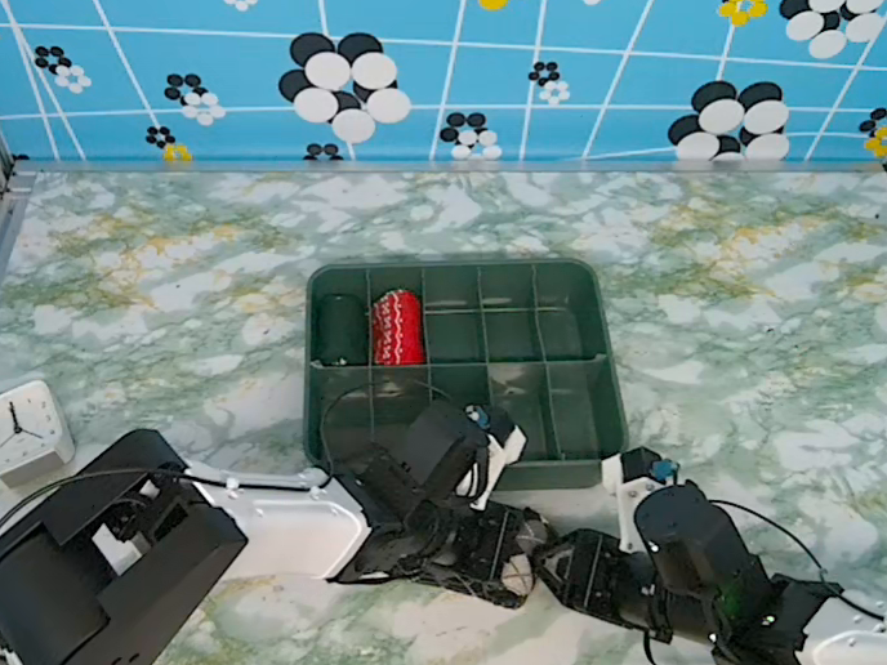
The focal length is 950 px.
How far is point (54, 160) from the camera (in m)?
1.265
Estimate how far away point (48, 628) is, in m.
0.474
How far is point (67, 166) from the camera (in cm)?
126.1
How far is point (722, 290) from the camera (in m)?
1.099
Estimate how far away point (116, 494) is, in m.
0.510
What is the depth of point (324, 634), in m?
0.860
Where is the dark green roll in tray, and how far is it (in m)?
(341, 324), 1.007 m
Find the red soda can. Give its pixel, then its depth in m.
(399, 318), 1.006 m
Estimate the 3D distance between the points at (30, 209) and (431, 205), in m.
0.502
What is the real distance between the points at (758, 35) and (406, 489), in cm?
71.3
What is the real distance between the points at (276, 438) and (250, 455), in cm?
3.1
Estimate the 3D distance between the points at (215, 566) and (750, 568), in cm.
41.1
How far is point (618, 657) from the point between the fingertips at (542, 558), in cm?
10.6
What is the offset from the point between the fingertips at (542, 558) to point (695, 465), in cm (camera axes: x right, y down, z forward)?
17.1, -6.5, 9.2
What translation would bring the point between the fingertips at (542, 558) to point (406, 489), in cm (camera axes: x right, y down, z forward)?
-12.7, -10.0, -14.3
